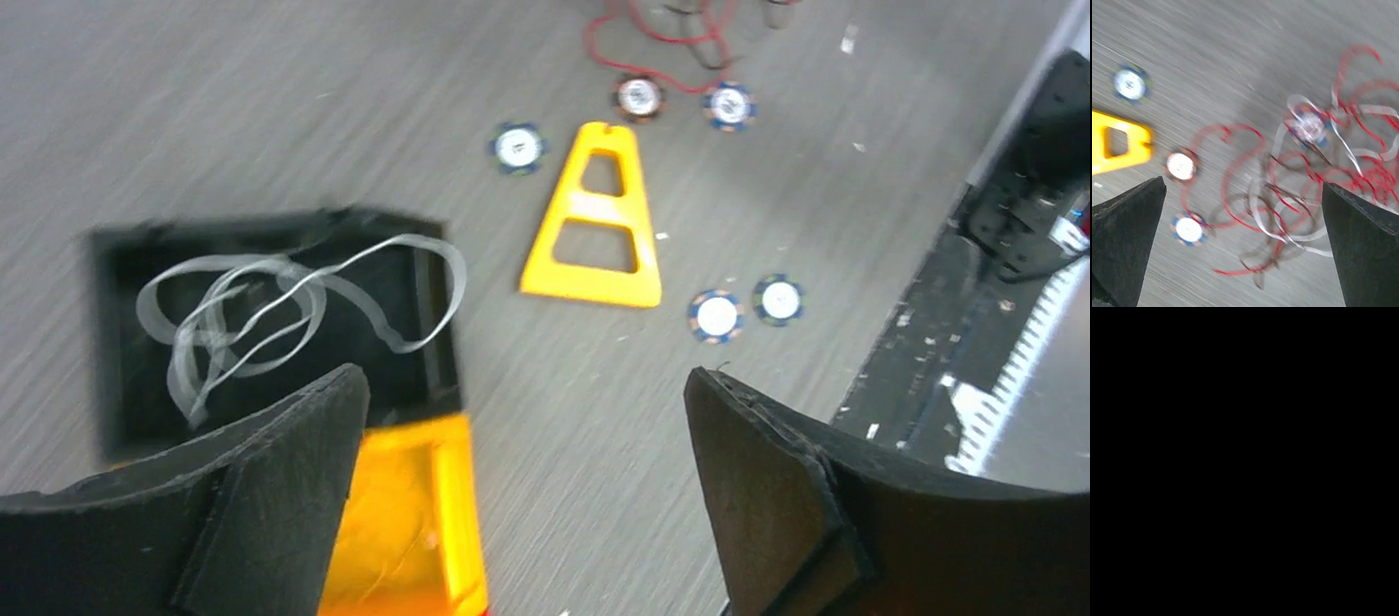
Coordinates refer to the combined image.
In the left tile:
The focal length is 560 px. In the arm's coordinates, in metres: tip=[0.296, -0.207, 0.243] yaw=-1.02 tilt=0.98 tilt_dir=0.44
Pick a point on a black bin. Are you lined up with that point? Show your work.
Black bin: at (129, 385)
Going straight down, the gripper lands at: (484, 369)
Error right in the image: about -0.186 m
Error up in the image: about -0.007 m
Image right, in the arm's axes = (cos(yaw), sin(yaw)) = (cos(-1.02), sin(-1.02)) = (0.523, -0.852)
Image up, in the arm's axes = (-sin(yaw), cos(yaw)) = (0.852, 0.523)
Move = error right * image right + error up * image up = -0.186 * (0.523, -0.852) + (-0.007) * (0.852, 0.523) = (-0.103, 0.155) m
New position = tip + move = (0.296, -0.207) + (-0.103, 0.155) = (0.193, -0.052) m
Length of the move = sqrt((-0.103)^2 + 0.155^2) = 0.186 m
Lined up (within 0.02 m)? 0.186 >= 0.02, so no
